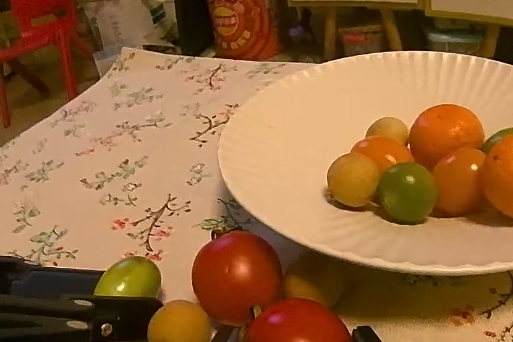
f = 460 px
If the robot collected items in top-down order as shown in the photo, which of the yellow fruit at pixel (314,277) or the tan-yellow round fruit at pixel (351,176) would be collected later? the yellow fruit
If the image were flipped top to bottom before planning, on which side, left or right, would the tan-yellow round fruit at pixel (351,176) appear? right
